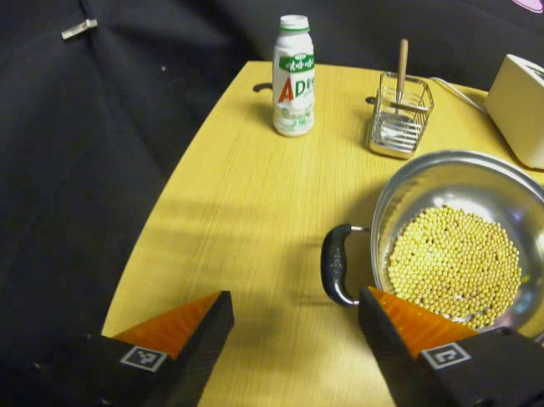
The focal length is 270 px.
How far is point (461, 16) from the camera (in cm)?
49.2
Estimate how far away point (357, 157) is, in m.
0.38
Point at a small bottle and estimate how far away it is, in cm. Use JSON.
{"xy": [295, 52], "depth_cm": 30.6}
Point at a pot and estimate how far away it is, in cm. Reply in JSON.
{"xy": [465, 179], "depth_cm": 29.4}
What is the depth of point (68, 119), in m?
0.43
